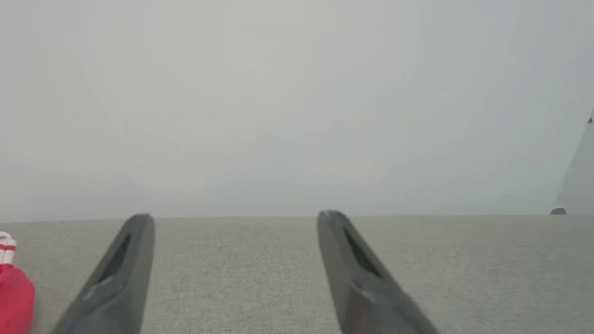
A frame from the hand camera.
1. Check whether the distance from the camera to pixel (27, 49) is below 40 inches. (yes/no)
yes
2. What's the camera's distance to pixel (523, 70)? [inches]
27.2 inches, roughly.
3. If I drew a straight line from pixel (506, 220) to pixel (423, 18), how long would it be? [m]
The distance is about 0.294 metres.
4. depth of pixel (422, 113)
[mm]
Roughly 674 millimetres.
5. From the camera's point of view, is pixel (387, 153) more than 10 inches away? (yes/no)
yes
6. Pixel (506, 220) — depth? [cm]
Depth: 52.0 centimetres.
